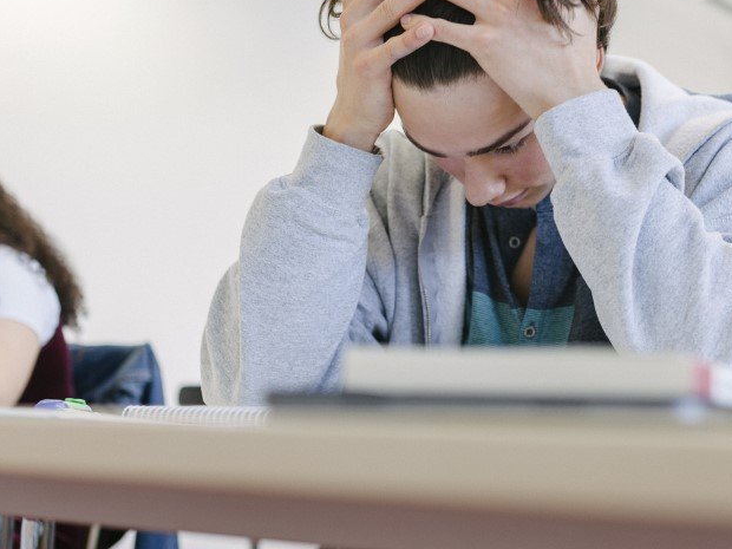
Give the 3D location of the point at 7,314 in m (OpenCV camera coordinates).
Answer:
(-0.53, 0.06, 1.88)

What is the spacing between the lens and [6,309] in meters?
1.88

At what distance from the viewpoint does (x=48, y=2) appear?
391cm

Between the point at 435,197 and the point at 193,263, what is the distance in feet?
10.3

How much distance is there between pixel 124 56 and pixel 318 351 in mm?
3193

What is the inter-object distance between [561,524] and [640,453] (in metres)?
0.06

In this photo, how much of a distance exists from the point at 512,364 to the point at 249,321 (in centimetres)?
66

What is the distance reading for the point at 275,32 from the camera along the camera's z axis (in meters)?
4.51

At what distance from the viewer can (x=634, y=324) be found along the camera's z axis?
897mm

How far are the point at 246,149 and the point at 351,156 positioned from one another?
3398 millimetres

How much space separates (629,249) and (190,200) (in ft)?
11.4

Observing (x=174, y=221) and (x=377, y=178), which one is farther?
(x=174, y=221)

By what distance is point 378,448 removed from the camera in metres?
0.33

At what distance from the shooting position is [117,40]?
13.3 ft

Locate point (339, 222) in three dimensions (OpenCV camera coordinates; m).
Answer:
(-0.02, -0.04, 1.05)

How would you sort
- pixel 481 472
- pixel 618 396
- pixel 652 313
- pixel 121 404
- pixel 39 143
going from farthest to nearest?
1. pixel 39 143
2. pixel 121 404
3. pixel 652 313
4. pixel 618 396
5. pixel 481 472

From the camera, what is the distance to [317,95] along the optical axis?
460 cm

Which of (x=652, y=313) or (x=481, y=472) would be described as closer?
(x=481, y=472)

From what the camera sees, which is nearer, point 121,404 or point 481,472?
point 481,472

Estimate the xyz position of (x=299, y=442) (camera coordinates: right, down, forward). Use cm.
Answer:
(-2, 5, 35)

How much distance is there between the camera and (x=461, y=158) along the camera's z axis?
1.03 metres

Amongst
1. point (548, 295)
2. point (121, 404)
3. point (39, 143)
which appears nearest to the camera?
point (548, 295)

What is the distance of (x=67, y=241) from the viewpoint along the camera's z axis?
390 centimetres
